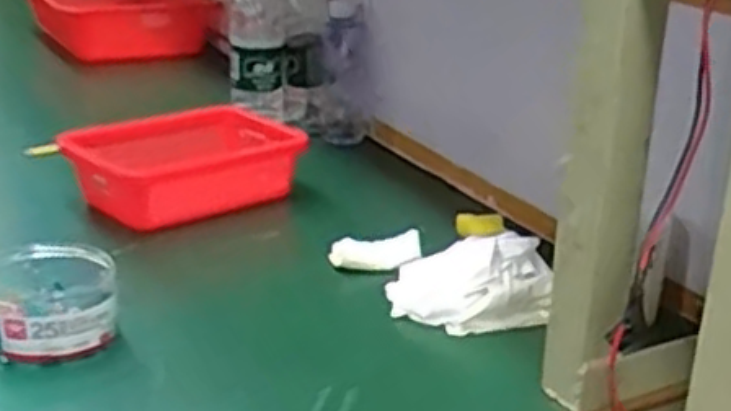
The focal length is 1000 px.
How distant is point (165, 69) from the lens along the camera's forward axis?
1603 millimetres

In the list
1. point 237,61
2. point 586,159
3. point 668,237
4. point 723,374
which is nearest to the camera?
point 723,374

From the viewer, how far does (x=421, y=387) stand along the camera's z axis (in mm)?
778

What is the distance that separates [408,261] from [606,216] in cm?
29.9

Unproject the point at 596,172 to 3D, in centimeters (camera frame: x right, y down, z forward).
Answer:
(15.7, -2.3, 67.0)

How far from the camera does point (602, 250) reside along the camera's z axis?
2.260 feet

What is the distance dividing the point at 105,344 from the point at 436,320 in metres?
0.27

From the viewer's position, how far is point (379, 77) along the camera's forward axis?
135.4cm

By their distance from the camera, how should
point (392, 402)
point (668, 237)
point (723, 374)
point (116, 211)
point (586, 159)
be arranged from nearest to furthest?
1. point (723, 374)
2. point (586, 159)
3. point (392, 402)
4. point (668, 237)
5. point (116, 211)

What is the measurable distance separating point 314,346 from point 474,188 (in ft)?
1.33

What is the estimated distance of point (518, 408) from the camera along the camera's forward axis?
746 mm

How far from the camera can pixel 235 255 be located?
988 mm

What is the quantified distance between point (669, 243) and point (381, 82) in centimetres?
61.1

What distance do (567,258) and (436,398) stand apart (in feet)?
0.54

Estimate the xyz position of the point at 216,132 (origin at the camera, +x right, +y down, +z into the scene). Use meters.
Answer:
(-0.169, -0.082, 1.168)

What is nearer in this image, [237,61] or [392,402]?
[392,402]

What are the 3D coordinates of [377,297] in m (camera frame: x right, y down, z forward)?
(0.011, 0.084, 0.903)

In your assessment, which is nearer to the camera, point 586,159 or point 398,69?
point 586,159

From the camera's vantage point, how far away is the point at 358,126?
1392mm

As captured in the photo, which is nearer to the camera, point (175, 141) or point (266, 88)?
point (175, 141)

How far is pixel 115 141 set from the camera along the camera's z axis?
111.9cm

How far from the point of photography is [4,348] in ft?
2.54

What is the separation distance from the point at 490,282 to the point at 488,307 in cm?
2.1
